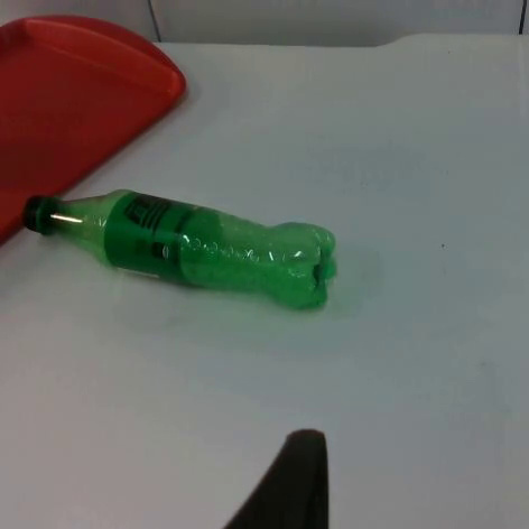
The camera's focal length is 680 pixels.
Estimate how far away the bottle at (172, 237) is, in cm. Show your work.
Actual span: about 23.7 cm
Edge pixels: (26, 206), (334, 273)
Apparent span = sqrt((334 - 26)^2 + (273 - 206)^2) = 315 px
Distance = focal length * actual span / apparent span = 680 * 23.7 / 315 = 51.2 cm
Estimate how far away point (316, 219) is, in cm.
55.2
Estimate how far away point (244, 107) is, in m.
0.658
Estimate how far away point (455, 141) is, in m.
0.610
